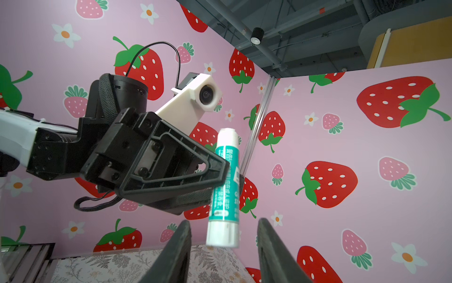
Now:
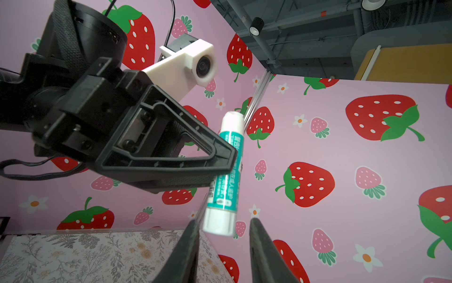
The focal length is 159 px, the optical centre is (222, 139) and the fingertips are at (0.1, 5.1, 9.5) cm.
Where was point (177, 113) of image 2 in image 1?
[178, 139]
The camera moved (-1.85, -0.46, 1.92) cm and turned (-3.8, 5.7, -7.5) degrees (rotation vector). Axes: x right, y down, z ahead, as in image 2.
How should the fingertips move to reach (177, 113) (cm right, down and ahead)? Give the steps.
In image 1: (178, 139)
Lens distortion: small
Corrected for the turn = (178, 139) rotated by (3.8, -5.7, 7.5) degrees = (161, 121)
Shift in x = 161 - 177 = -16 px
Pixels from centre = 161 - 222 = -61 px
Depth = (focal length × move right - pixels from centre × move ahead) / shift = (159 × (-1.85) - (-61) × 1.92) / (-16) = (-294.15 - (-117.12)) / (-16) = -177.03 / (-16) = 11.1 cm
Right of the camera = (x - centre x) × depth / focal length = (177 - 222) × 11.1 / 159 = -3.1 cm
Down from the camera = (y - centre y) × depth / focal length = (113 - 139) × 11.1 / 159 = -1.8 cm
Offset = (right, down, depth) - fingertips = (-3.1, -1.8, 11.1) - (0.1, 5.1, 9.5) = (-3.2, -6.9, 1.6) cm
Between the fingers? no
